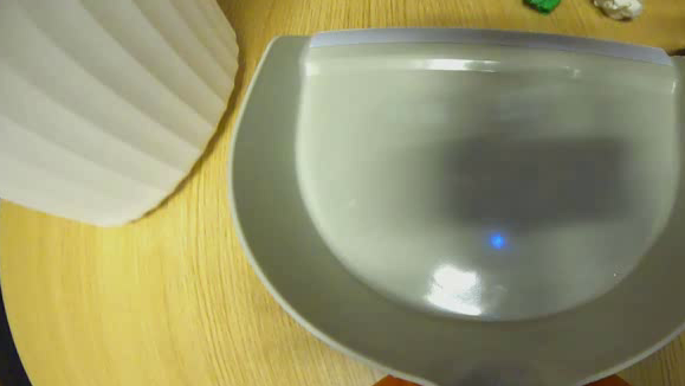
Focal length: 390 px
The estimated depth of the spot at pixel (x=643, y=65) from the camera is 12.0 centimetres.
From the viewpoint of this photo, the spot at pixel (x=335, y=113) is 16.9 centimetres away.
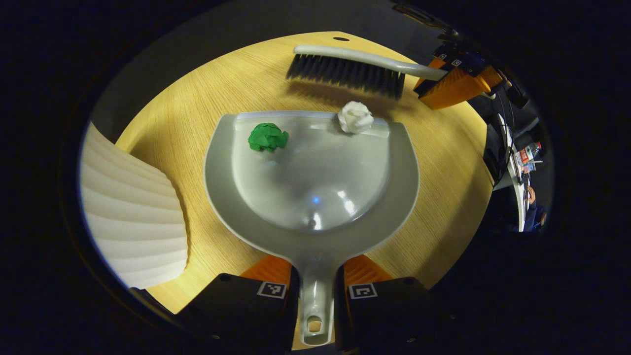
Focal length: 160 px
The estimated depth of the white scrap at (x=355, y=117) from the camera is 15.1 centimetres.
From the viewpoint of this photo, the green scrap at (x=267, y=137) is 15.4 centimetres away.
